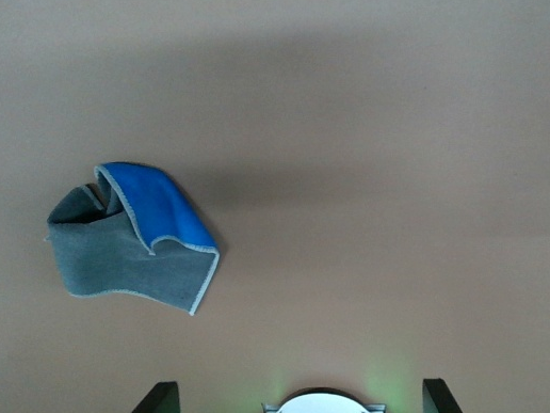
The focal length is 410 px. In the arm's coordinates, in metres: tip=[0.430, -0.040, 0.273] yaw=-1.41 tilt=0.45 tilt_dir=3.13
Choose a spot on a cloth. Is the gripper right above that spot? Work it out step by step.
Cloth: pixel (135, 245)
Where the gripper would land: (338, 144)
Offset right in the picture ≈ -0.219 m
Offset up in the picture ≈ -0.108 m
Picture right, in the arm's axes = (cos(yaw), sin(yaw)) = (cos(-1.41), sin(-1.41)) = (0.160, -0.987)
Picture up, in the arm's axes = (-sin(yaw), cos(yaw)) = (0.987, 0.160)
Move = offset right × picture right + offset up × picture up = -0.219 × (0.160, -0.987) + (-0.108) × (0.987, 0.160) = (-0.142, 0.199) m
Goal = tip + move = (0.430, -0.040) + (-0.142, 0.199) = (0.288, 0.159) m
Length of the move = √((-0.142)² + 0.199²) = 0.244 m
Lined up (within 0.02 m)? 0.244 ≥ 0.02, so no
